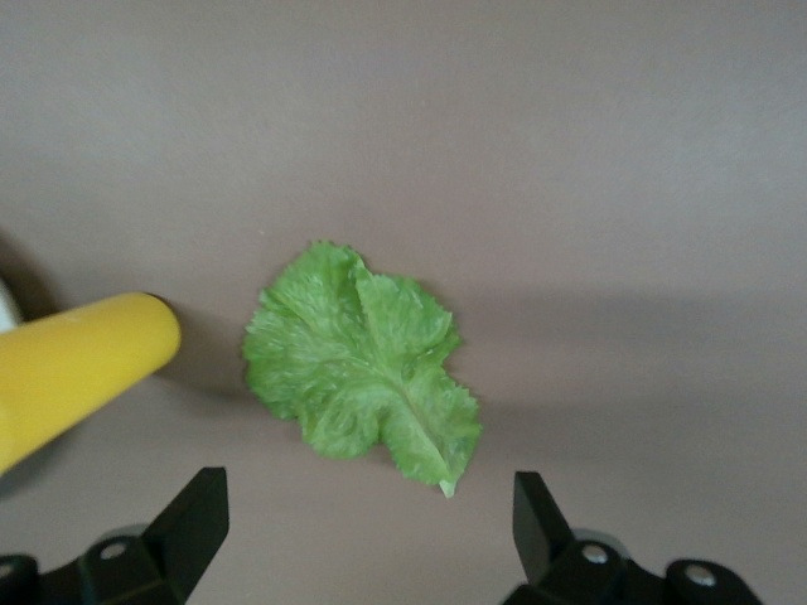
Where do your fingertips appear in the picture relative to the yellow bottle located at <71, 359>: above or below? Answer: below
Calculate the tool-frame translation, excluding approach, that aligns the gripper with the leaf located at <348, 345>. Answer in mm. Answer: left: 21, up: 23
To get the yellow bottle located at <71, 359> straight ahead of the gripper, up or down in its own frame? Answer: up
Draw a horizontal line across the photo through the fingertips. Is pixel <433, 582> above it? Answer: no
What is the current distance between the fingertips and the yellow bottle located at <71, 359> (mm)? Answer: 130
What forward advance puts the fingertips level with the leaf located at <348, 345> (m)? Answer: 0.118
